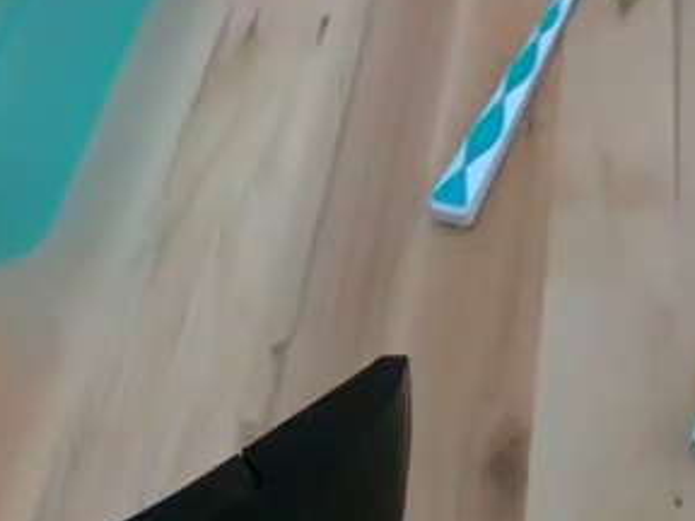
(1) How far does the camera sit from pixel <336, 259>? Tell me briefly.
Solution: Depth: 25.2 centimeters.
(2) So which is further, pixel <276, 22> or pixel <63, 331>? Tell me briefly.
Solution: Looks like pixel <276, 22>.
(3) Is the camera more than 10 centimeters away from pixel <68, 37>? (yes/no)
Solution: Yes
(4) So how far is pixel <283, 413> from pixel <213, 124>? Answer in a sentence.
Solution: They're about 10.9 centimeters apart.
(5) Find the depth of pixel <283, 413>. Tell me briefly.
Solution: Maybe 22.9 centimeters.
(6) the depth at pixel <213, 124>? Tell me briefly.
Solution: Around 28.3 centimeters.
